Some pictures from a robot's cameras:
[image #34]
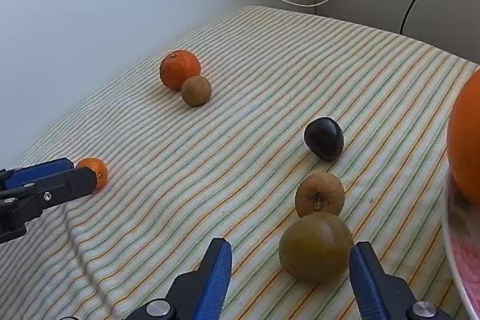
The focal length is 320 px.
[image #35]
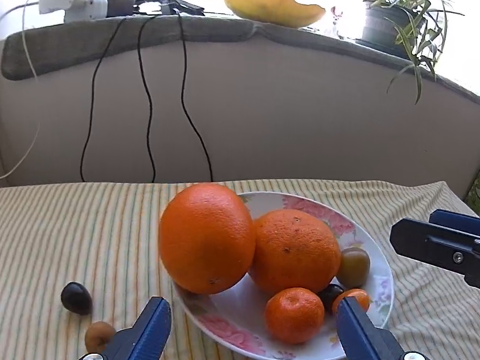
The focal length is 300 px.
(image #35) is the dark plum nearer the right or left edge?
Left.
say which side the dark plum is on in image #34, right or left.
Right.
